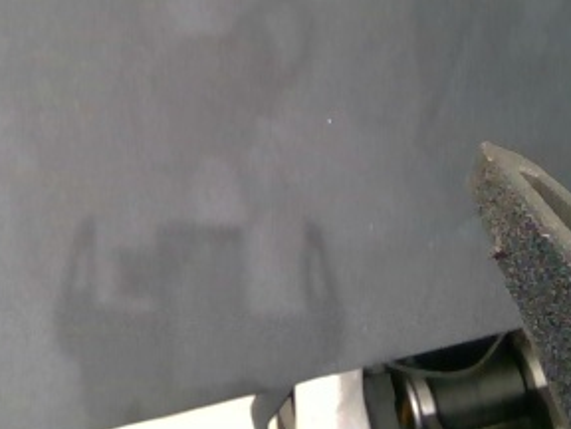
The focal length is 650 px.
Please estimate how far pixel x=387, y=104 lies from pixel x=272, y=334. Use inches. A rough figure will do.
5 inches
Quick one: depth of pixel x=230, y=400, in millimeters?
314 millimeters
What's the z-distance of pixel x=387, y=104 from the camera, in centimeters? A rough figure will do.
32 centimeters
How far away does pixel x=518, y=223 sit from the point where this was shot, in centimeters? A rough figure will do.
12 centimeters
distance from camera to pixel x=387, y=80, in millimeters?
322 millimeters
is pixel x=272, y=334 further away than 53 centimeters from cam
no
